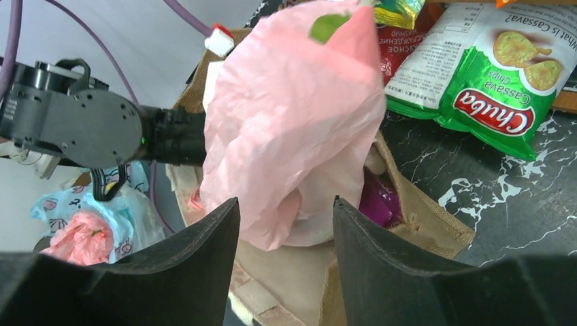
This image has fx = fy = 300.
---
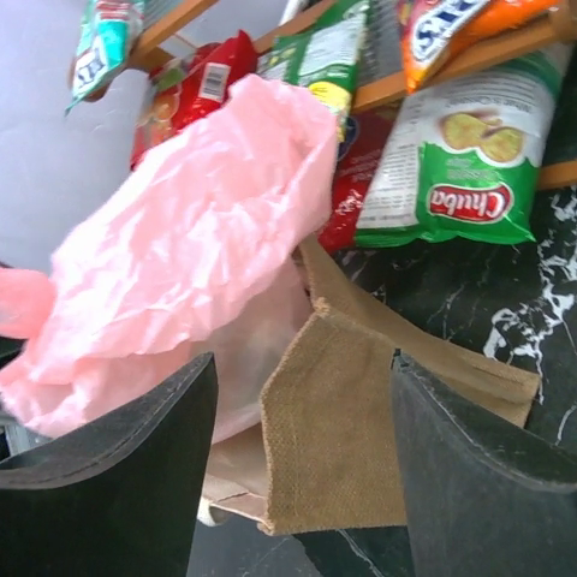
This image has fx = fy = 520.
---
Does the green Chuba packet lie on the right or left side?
right
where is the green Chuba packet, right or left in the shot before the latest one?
right
